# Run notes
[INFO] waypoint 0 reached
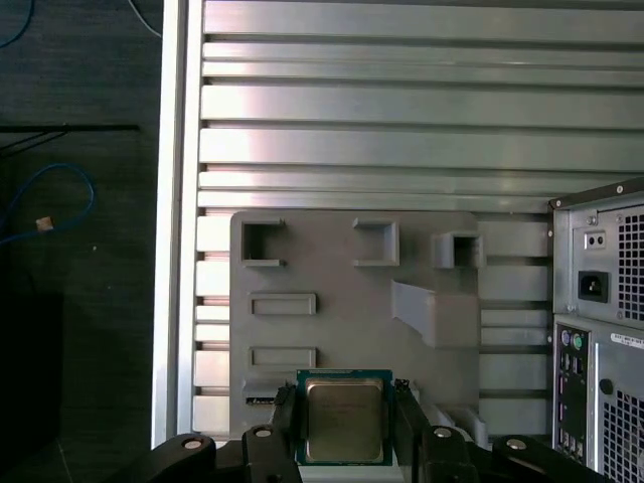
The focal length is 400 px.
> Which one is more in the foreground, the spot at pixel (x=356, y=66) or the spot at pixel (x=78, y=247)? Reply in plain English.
Between the spot at pixel (x=356, y=66) and the spot at pixel (x=78, y=247), the one closer to the camera is the spot at pixel (x=356, y=66).
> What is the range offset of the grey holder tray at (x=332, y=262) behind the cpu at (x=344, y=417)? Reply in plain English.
Relative to the cpu at (x=344, y=417), the grey holder tray at (x=332, y=262) is further back by 200mm.
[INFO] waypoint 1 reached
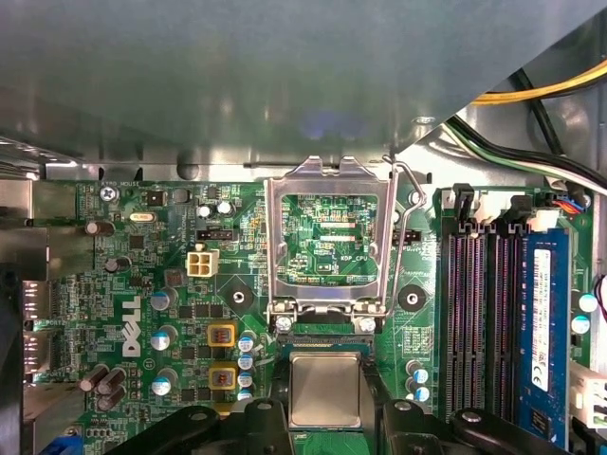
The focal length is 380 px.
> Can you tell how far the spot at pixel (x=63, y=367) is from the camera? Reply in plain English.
Looking through the camera, the spot at pixel (x=63, y=367) is about 161mm away.
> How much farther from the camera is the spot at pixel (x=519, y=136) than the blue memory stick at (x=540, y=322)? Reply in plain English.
Seen from the camera, the spot at pixel (x=519, y=136) lies further off than the blue memory stick at (x=540, y=322) by about 29mm.
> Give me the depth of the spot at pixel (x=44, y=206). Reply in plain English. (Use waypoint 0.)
The spot at pixel (x=44, y=206) sits 1215mm from the camera.
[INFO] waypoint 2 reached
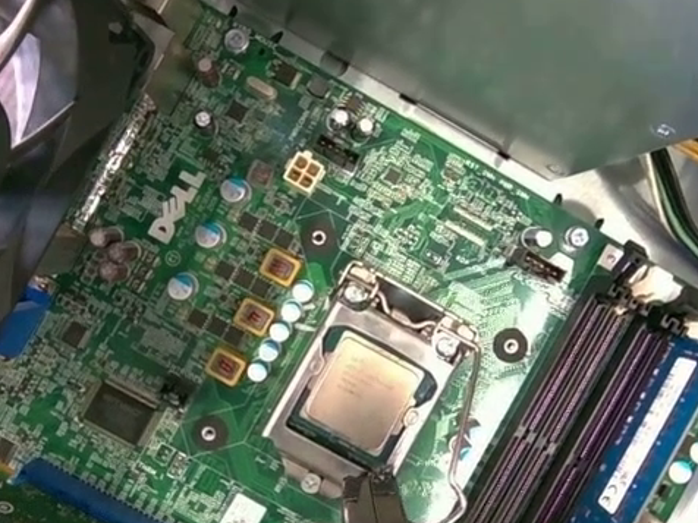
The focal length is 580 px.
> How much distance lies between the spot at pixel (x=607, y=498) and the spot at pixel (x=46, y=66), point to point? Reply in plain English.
The spot at pixel (x=607, y=498) and the spot at pixel (x=46, y=66) sit about 197mm from each other.
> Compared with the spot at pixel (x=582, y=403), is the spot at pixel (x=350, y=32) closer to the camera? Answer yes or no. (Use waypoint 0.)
No.
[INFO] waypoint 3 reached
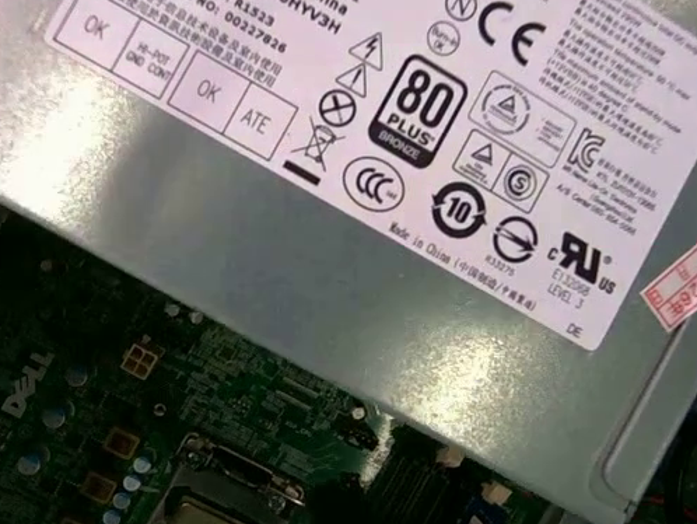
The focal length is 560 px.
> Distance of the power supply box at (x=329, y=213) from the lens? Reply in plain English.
From where the picture was taken, the power supply box at (x=329, y=213) is about 68mm away.
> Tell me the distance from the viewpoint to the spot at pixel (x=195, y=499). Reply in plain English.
The distance between the camera and the spot at pixel (x=195, y=499) comes out to 199mm.
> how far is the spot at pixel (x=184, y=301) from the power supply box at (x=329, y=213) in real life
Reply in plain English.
The estimated distance from the spot at pixel (x=184, y=301) to the power supply box at (x=329, y=213) is 21mm.
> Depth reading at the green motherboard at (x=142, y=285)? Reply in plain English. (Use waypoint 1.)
The camera is separated from the green motherboard at (x=142, y=285) by 161mm.
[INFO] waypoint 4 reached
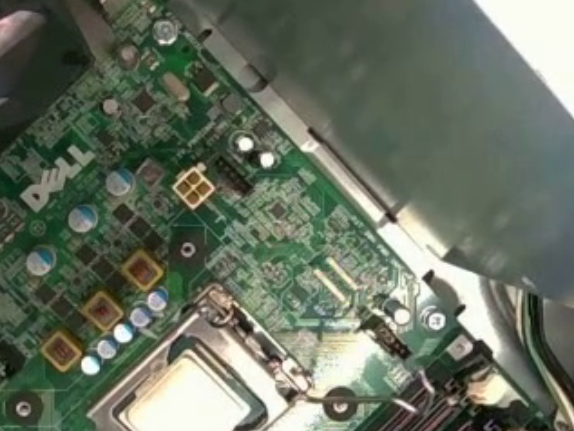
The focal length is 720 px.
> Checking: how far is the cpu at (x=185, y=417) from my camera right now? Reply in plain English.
The depth at the cpu at (x=185, y=417) is 233mm.
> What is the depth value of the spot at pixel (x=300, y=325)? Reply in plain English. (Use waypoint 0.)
Along the camera's viewing axis, the spot at pixel (x=300, y=325) is 347mm out.
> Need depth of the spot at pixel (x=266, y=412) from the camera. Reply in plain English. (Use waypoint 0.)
The image puts the spot at pixel (x=266, y=412) at a depth of 343mm.
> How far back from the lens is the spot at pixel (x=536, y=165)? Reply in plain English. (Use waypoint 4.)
From the look of it, the spot at pixel (x=536, y=165) is 125mm from the camera.
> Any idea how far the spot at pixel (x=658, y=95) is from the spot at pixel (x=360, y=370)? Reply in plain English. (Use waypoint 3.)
Taking depth into account, the spot at pixel (x=658, y=95) and the spot at pixel (x=360, y=370) are 53mm apart.
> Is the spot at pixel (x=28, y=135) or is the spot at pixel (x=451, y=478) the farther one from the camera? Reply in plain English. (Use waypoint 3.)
Of the pair the spot at pixel (x=28, y=135) and the spot at pixel (x=451, y=478), the one farther out is the spot at pixel (x=451, y=478).
